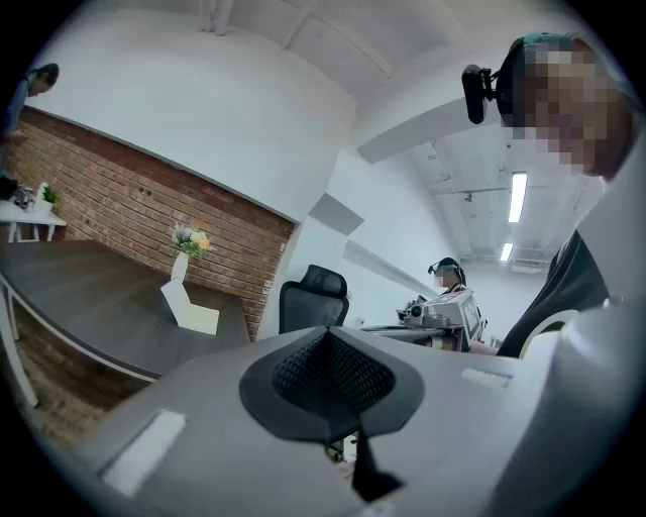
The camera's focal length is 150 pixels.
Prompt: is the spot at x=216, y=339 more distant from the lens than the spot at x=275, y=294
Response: no

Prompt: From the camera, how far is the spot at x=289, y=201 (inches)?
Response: around 40.2 inches

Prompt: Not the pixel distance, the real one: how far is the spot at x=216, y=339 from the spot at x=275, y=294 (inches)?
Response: around 22.5 inches

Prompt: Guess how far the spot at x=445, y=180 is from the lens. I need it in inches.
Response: around 72.8 inches

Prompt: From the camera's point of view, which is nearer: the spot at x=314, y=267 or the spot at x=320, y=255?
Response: the spot at x=314, y=267

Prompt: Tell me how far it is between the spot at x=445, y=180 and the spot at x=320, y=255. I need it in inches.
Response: around 92.1 inches

